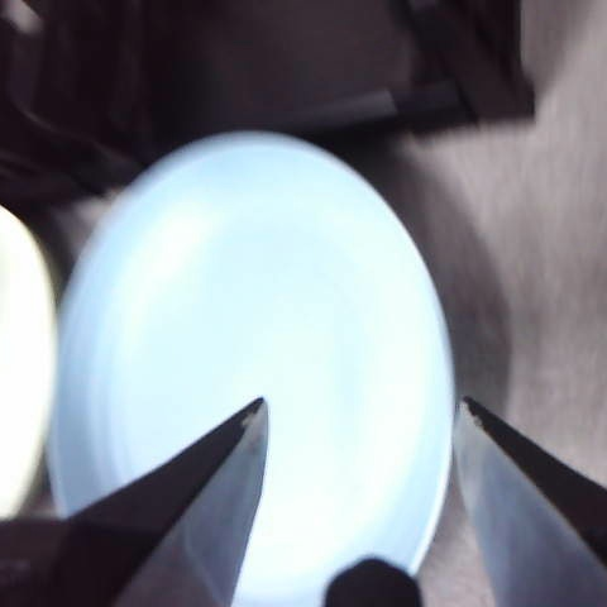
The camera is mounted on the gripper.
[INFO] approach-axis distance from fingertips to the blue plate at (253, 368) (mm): 105
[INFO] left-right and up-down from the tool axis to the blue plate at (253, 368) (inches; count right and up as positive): [-1.9, -1.7]
